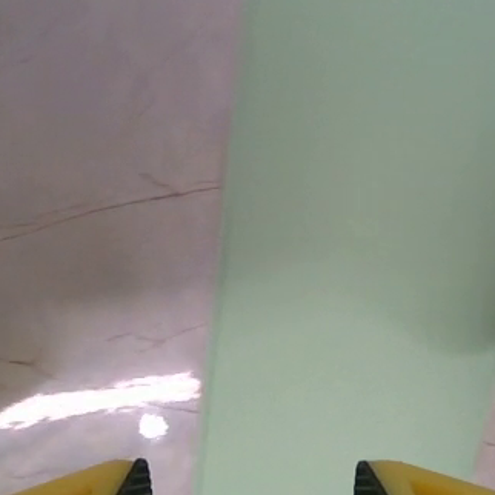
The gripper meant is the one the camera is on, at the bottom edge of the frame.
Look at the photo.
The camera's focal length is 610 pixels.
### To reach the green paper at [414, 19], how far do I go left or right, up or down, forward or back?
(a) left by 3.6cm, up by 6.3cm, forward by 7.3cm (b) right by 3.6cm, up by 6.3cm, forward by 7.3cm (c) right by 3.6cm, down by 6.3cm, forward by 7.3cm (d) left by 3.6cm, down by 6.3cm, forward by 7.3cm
b

